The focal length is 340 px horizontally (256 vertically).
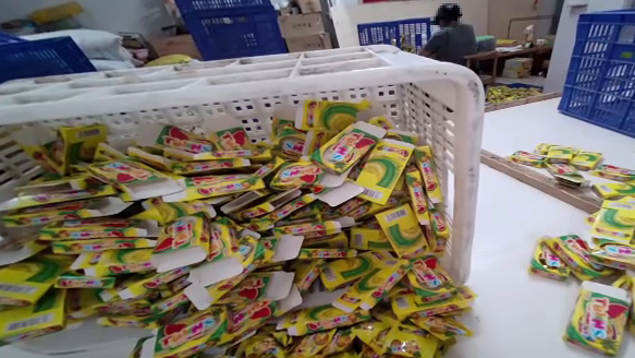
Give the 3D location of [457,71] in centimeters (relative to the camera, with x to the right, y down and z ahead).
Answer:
(11.7, -11.8, 27.3)

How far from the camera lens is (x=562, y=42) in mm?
1574

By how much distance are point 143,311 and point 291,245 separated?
0.261 metres

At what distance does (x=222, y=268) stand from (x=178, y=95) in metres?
0.288

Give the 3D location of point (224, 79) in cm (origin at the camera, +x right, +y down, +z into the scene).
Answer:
(-9.3, -14.1, 40.7)

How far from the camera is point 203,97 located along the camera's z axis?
11.64 inches

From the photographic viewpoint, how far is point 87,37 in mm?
3389

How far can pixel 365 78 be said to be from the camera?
0.925 feet

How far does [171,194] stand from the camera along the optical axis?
0.493 meters

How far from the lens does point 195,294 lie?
46.9 centimetres

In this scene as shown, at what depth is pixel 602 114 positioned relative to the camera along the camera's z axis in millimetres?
998

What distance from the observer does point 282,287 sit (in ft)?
1.618

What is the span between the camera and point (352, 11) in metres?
4.546

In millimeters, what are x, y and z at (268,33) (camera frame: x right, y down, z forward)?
(-247, -1092, 2129)
